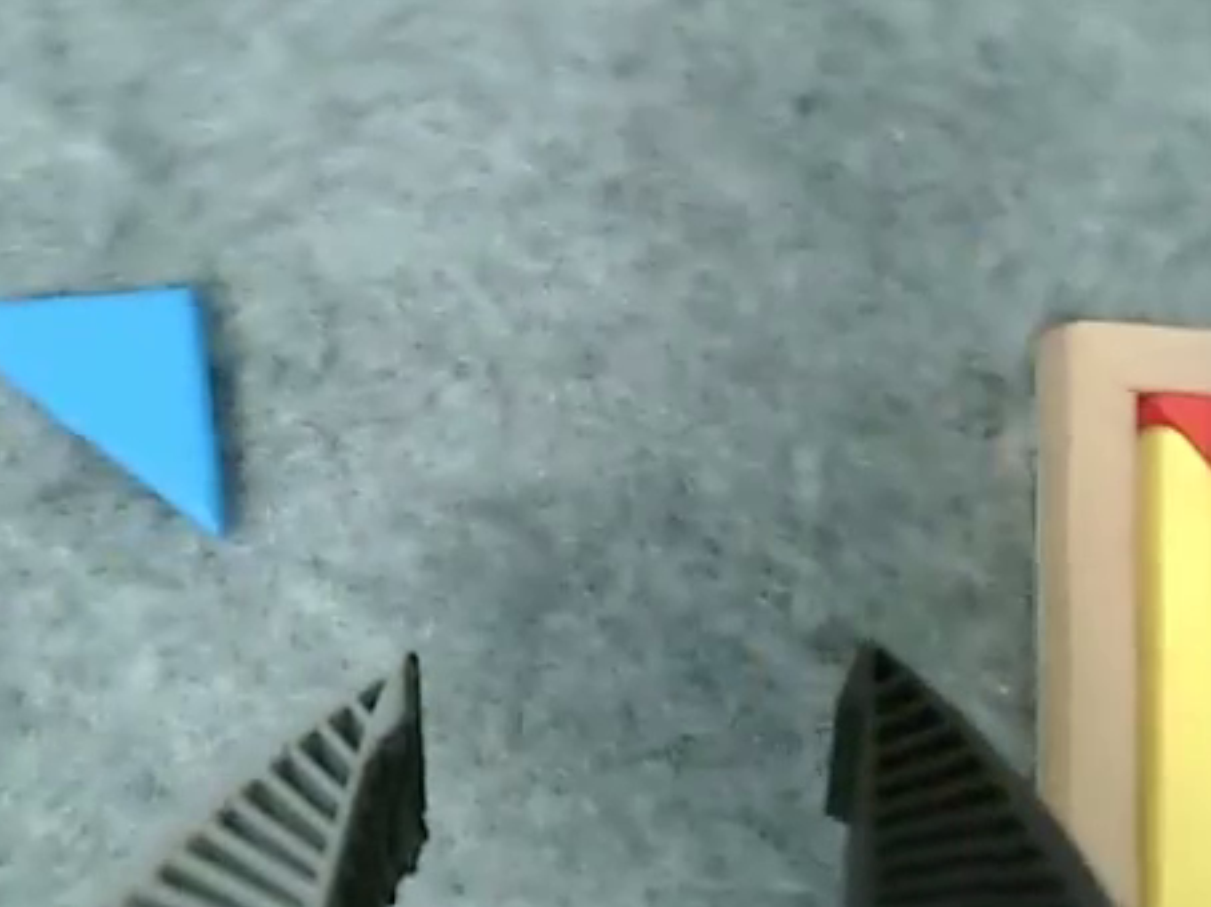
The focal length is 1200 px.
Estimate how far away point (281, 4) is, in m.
0.166
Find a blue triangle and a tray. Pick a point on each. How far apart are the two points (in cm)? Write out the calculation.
Blue triangle: pixel (116, 390), depth ≈ 15.2 cm
Tray: pixel (1078, 550), depth ≈ 16.0 cm
Difference in the image plane ≈ 12.6 cm
Depth difference = 16.0 - 15.2 = 0.8 cm
Distance = sqrt(difference in the image plane^2 + depth difference^2) = sqrt(12.6^2 + 0.8^2) = 12.6 cm
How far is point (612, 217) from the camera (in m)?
0.164
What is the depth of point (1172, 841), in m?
0.155
